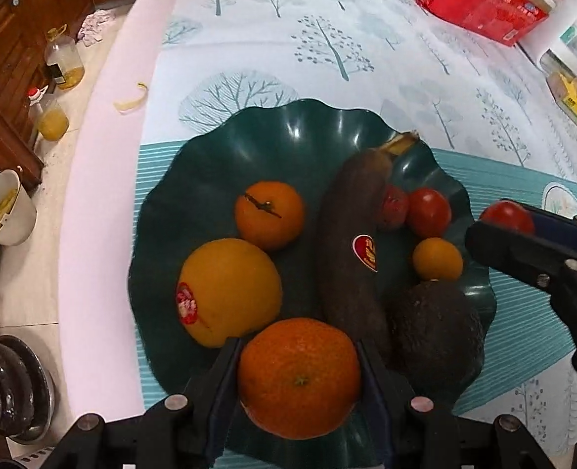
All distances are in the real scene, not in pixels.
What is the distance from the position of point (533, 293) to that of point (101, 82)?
0.461 metres

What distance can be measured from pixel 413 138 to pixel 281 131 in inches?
3.46

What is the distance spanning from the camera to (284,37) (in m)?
0.274

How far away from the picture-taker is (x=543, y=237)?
101 mm

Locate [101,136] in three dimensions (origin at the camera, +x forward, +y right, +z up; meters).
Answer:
(0.201, -0.148, 0.082)

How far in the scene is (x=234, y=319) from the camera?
5.16 inches

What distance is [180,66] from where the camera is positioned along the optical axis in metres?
0.237

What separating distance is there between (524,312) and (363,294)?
20.0 cm

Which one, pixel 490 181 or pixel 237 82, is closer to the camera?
pixel 237 82

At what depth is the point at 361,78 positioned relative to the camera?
0.881 ft

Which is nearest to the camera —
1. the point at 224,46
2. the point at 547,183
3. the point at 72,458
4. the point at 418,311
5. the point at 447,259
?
the point at 72,458

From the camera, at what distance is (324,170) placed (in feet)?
0.686

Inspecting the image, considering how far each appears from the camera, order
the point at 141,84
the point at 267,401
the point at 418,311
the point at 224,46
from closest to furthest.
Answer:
1. the point at 267,401
2. the point at 418,311
3. the point at 141,84
4. the point at 224,46

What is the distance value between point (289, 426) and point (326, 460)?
0.261 feet

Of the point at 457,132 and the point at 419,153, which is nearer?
the point at 419,153

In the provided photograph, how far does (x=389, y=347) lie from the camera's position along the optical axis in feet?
0.461

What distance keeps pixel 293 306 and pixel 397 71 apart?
27.6 cm

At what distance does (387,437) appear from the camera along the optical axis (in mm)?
63

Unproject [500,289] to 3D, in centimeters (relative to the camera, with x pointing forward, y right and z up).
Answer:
(21.7, 18.7, -4.3)

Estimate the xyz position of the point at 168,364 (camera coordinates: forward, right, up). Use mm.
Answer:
(135, -61, -64)

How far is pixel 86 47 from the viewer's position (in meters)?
1.166

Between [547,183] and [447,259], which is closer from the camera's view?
[447,259]

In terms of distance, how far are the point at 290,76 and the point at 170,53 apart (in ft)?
0.395
